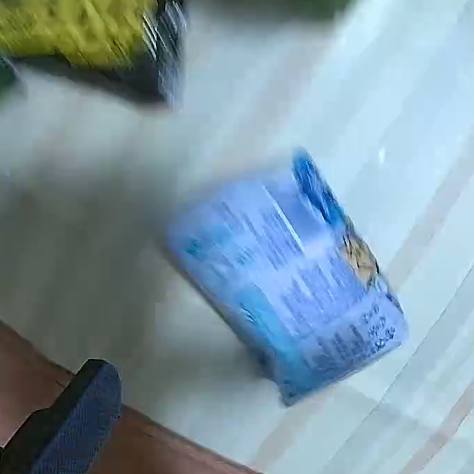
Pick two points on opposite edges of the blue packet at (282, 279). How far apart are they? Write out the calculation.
True size ≈ 6.3 cm
Edge pixels: (222, 318), (356, 232)
Size in the image = √((356 − 222)² + (318 − 232)²) = 159 px
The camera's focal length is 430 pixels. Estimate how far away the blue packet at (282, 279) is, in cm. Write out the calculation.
Distance from the camera = focal length × true size / size in the image = 430 × 6.3 / 159 = 17.0 cm
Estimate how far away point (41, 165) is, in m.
0.181
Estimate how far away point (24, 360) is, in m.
0.195
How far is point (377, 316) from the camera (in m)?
0.167
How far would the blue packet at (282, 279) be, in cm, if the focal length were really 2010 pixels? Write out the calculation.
Distance from the camera = focal length × true size / size in the image = 2010 × 6.3 / 159 = 79.6 cm
